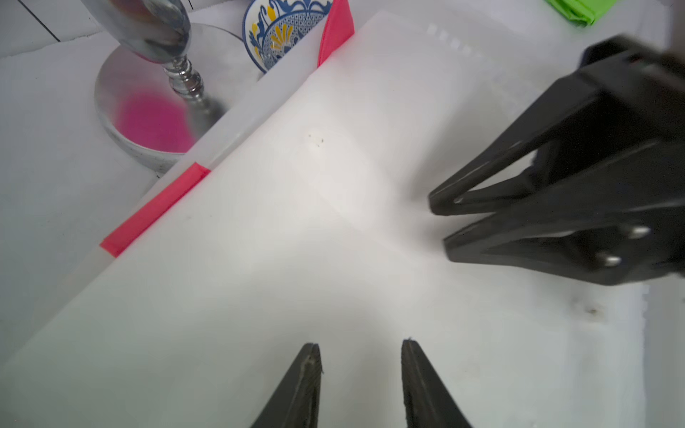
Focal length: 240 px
Prompt: Operator check: the blue painted bowl at pixel (282, 33) left or right of TCP?
Response: That's left.

Prompt: Distance the end effector must still advance to draw level with the blue painted bowl at pixel (282, 33)?
Response: About 21.6 centimetres along the axis.

